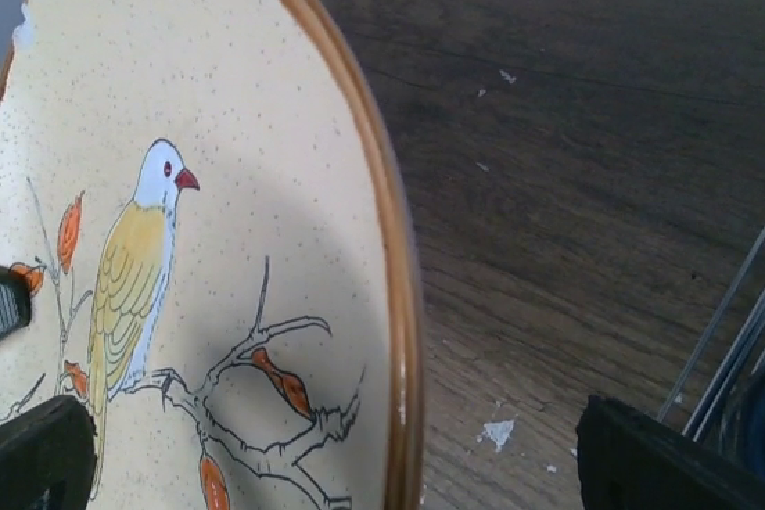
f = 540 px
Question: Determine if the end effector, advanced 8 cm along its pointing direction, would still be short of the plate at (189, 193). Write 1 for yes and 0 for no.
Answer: 0

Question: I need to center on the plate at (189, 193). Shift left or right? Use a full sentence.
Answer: Measured against the claw, the plate at (189, 193) lies left.

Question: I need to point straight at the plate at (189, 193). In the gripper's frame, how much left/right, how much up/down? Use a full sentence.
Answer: The alignment correction needed for the plate at (189, 193) in gripper coordinates is 3.1 cm left and 3.2 cm up.

